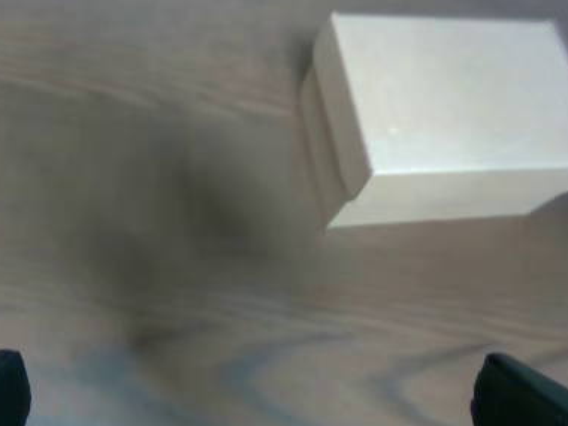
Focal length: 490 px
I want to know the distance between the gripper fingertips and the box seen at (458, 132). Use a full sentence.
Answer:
From the end effector fingertips to the box seen at (458, 132) it is 28.1 cm.
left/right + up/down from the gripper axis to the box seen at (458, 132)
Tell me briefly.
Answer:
The gripper should go 14.1 cm right and 2.5 cm down.
